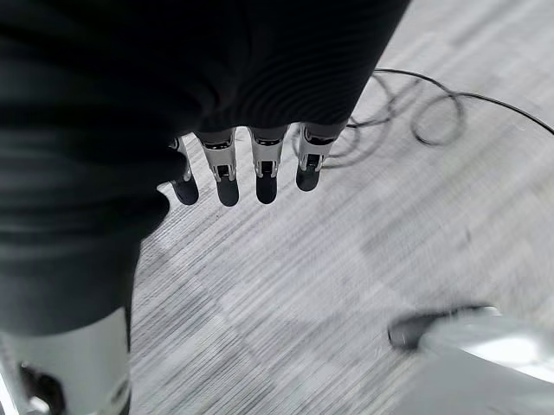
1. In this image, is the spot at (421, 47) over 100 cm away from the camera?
no
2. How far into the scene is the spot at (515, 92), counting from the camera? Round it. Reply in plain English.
Along the camera's viewing axis, the spot at (515, 92) is 58 cm out.
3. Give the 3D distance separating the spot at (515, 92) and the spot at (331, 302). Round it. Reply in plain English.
The segment joining the spot at (515, 92) and the spot at (331, 302) has a length of 60 cm.
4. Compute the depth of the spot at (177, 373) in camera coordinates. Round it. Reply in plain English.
The depth of the spot at (177, 373) is 63 cm.
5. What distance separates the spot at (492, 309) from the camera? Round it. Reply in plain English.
The spot at (492, 309) sits 51 cm from the camera.
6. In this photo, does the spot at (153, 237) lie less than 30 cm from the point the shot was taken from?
no
